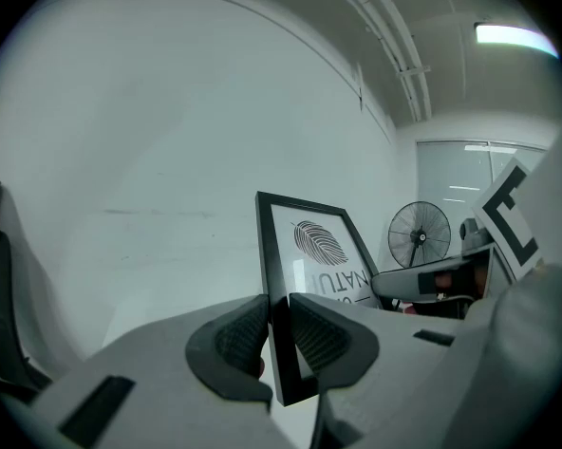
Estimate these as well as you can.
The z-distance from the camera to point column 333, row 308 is 0.081 metres.
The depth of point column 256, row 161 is 0.497 metres.
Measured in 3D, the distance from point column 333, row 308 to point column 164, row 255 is 0.480 metres.
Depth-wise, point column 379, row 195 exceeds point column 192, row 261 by 0.859 metres.
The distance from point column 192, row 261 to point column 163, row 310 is 0.209 metres.
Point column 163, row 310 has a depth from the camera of 0.355 metres.
